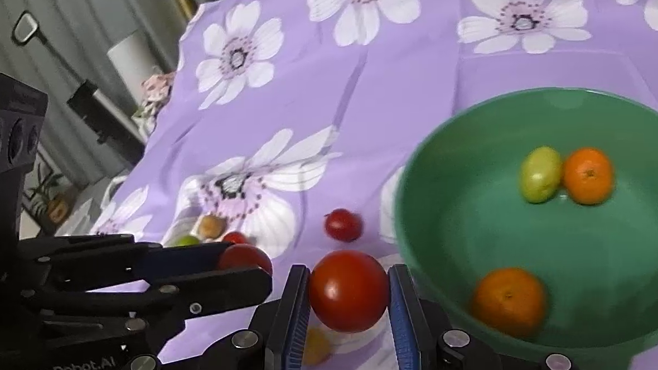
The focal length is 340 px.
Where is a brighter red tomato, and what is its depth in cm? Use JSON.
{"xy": [349, 285], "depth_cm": 10.6}
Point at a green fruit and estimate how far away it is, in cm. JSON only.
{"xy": [541, 169], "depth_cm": 23.3}
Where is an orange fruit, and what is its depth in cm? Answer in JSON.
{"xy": [510, 297], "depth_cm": 16.1}
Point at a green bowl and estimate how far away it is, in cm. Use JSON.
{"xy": [628, 267], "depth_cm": 17.2}
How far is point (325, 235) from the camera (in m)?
0.309
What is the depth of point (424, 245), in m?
0.208
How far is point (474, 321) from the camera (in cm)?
12.6
